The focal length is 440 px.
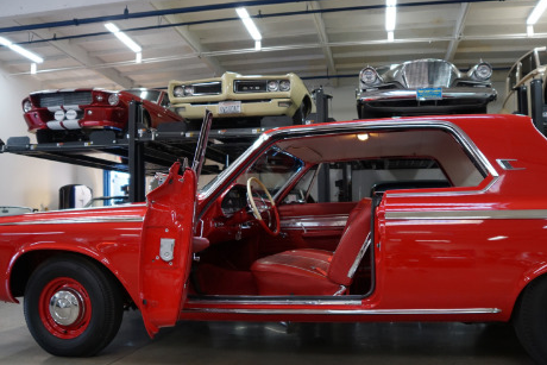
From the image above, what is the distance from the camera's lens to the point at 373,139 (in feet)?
10.1

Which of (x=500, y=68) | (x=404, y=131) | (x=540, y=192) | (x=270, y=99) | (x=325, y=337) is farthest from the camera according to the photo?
(x=500, y=68)

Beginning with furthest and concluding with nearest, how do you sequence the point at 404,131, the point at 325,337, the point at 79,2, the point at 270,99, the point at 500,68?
the point at 500,68 → the point at 79,2 → the point at 270,99 → the point at 325,337 → the point at 404,131

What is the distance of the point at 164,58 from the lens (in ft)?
37.2

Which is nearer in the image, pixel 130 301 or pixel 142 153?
pixel 130 301

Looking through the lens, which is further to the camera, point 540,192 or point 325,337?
point 325,337

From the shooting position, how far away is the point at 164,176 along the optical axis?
2.55 m

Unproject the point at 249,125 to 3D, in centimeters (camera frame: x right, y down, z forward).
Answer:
(-31, -75, 583)

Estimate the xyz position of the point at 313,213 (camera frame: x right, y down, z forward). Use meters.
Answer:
(0.37, 0.28, 3.96)

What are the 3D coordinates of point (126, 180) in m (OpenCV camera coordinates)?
(-5.71, -0.07, 17.44)

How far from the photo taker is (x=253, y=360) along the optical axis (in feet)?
8.82

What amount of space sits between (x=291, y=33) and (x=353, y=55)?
2.01 metres

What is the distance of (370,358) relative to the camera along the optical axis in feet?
8.81

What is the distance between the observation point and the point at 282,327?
11.3 ft

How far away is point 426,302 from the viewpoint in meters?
2.28

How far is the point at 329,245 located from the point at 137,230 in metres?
1.78

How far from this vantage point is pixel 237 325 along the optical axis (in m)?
3.63

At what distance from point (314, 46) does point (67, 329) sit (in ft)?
30.2

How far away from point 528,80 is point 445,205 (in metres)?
5.40

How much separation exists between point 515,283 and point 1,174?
13211 mm

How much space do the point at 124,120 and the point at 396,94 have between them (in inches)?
133

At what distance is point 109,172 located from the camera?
1757 cm

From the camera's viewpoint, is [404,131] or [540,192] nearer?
[540,192]
